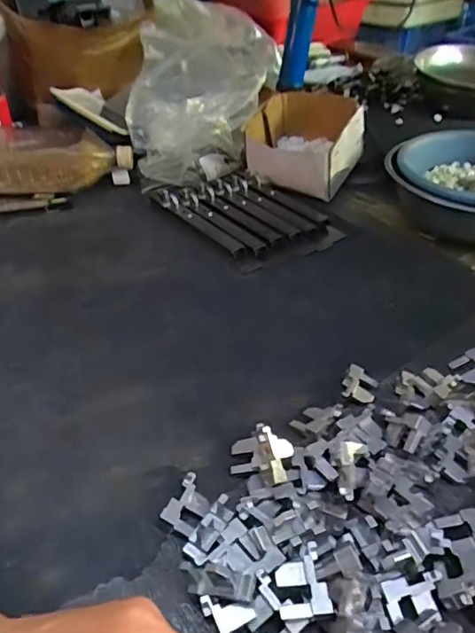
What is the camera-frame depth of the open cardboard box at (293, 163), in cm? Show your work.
Edges: (244, 141), (364, 141)
Real span across the view ≈ 16.5 cm
Apparent span = 364 - 244 = 120 px
Focal length ≈ 510 px
Distance = focal length * real span / apparent span = 510 * 16.5 / 120 = 70.1 cm
